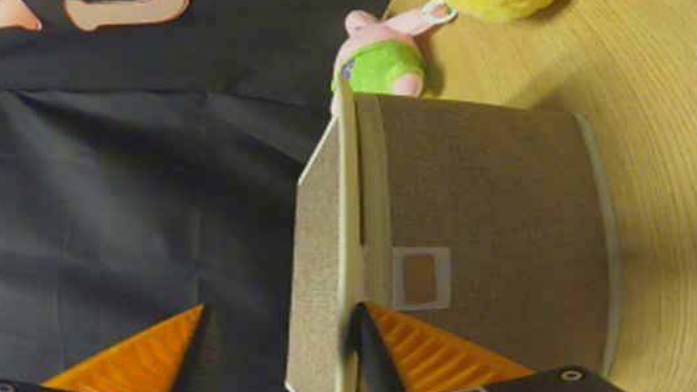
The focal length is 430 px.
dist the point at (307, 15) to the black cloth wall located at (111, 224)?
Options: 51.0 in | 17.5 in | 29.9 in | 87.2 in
29.9 in
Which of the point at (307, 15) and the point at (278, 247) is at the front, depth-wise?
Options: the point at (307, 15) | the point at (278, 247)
the point at (307, 15)
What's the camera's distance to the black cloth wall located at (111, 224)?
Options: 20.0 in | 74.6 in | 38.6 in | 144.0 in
38.6 in
